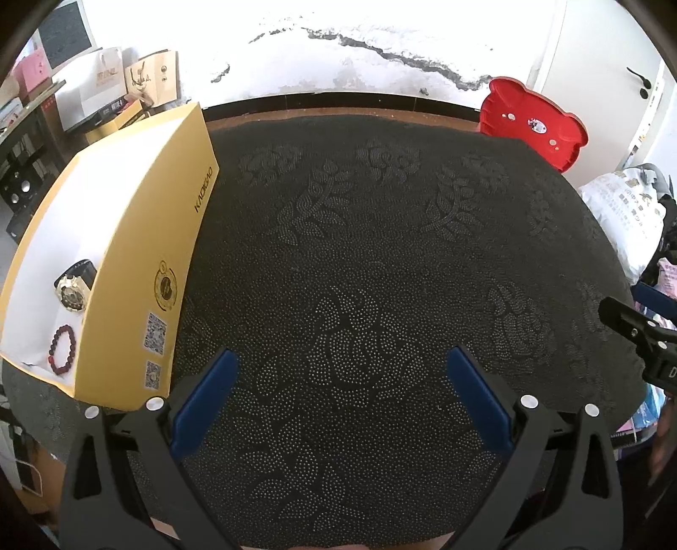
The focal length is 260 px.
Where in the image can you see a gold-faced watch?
[74,288]

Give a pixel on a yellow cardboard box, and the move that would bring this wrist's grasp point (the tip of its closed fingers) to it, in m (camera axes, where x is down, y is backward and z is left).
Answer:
(140, 271), offset (-0.037, -0.016, 0.143)

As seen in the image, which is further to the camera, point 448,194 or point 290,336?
point 448,194

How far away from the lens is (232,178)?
305 millimetres

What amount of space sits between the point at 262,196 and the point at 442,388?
10.68 inches

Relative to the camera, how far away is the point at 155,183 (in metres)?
0.163

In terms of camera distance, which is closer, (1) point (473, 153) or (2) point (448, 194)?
(2) point (448, 194)

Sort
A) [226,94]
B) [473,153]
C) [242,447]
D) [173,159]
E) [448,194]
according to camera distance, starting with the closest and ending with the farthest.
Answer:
[242,447], [173,159], [448,194], [473,153], [226,94]

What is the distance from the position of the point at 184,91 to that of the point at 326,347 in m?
1.758

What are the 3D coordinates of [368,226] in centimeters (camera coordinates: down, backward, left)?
(-5.0, -26.5, -3.0)

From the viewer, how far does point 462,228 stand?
27.0 cm

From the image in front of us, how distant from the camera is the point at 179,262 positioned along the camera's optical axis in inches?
8.24

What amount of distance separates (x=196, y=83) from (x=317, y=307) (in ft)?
5.509

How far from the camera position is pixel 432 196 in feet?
0.970

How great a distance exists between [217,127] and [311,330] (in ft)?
5.215

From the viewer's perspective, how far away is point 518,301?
0.224 m

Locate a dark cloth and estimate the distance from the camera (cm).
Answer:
[360,262], 24.1 cm

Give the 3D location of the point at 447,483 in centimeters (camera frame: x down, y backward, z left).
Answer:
(16.2, -14.0, -8.4)

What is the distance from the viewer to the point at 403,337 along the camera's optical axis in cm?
20.5

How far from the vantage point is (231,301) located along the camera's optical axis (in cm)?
21.7
